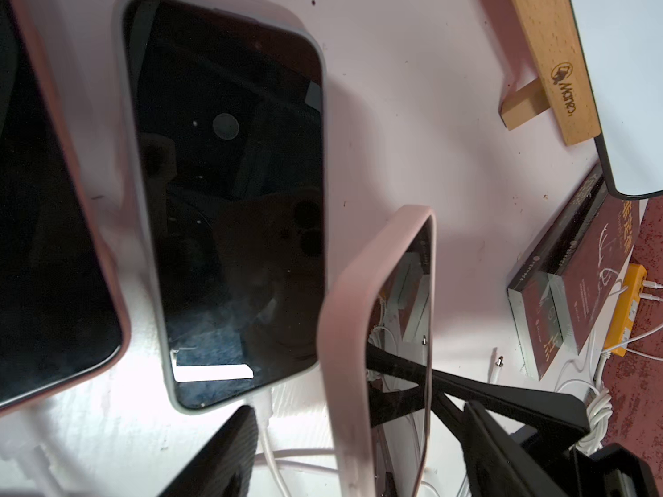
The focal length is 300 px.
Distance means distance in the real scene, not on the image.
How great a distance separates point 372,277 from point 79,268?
97mm

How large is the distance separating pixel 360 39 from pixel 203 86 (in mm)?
83

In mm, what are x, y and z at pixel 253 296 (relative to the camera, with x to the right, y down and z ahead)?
(-35, 21, 142)

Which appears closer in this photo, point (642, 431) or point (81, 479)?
point (81, 479)

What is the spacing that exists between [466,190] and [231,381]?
19.2 centimetres

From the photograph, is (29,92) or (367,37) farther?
(367,37)

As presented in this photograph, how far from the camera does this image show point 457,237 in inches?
8.77

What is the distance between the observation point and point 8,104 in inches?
3.56

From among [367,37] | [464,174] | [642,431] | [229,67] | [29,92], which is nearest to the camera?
[29,92]

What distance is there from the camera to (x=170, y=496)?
0.065 meters

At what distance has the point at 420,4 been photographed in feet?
0.539

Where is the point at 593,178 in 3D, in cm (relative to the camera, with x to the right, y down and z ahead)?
(30.6, -7.6, 32.2)

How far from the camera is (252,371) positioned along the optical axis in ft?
0.489

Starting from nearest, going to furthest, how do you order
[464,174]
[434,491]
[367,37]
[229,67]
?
[229,67] → [367,37] → [464,174] → [434,491]

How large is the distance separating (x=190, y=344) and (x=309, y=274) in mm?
58

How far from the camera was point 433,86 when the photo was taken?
0.181m

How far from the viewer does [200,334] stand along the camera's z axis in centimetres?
13.3

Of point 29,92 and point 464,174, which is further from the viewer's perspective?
point 464,174

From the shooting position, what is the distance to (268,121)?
5.10 inches

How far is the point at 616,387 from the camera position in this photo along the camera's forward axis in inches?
20.76

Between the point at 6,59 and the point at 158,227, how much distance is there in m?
0.054

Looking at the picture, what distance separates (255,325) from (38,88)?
104mm

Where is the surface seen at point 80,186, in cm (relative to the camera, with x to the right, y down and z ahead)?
(-7.8, -1.8, 10.3)
